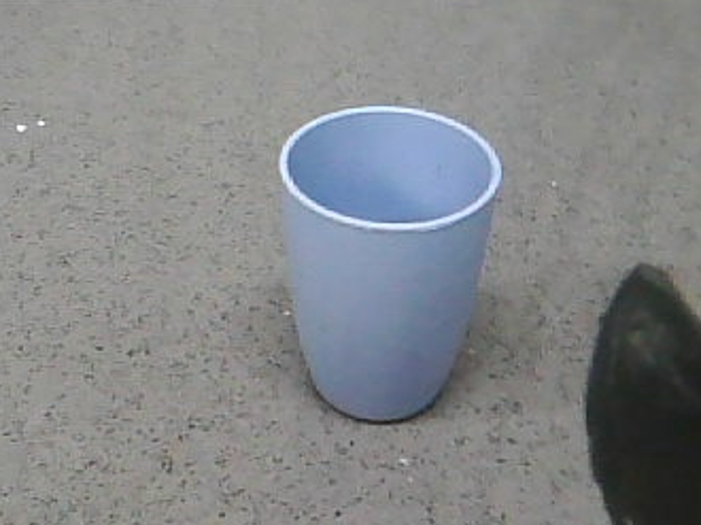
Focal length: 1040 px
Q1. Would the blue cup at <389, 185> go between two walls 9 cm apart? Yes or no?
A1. yes

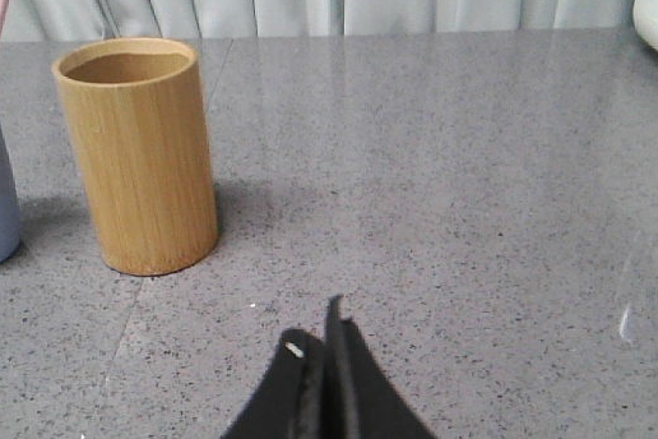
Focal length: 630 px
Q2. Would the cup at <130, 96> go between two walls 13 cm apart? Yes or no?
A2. yes

